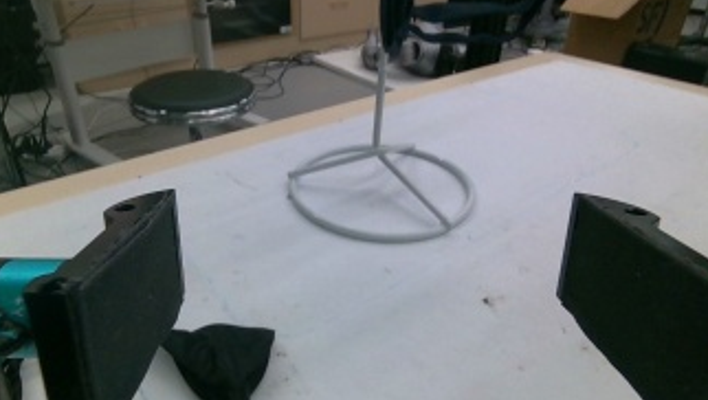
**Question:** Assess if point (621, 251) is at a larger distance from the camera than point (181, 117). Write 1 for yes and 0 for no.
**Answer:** 0

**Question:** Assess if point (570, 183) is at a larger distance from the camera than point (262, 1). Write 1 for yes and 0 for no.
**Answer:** 0

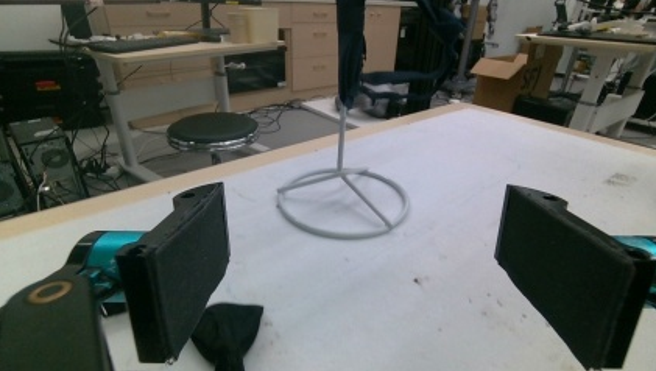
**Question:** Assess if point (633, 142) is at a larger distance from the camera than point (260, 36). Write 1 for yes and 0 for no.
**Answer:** 1

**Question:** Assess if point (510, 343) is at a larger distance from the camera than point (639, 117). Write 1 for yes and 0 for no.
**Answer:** 0

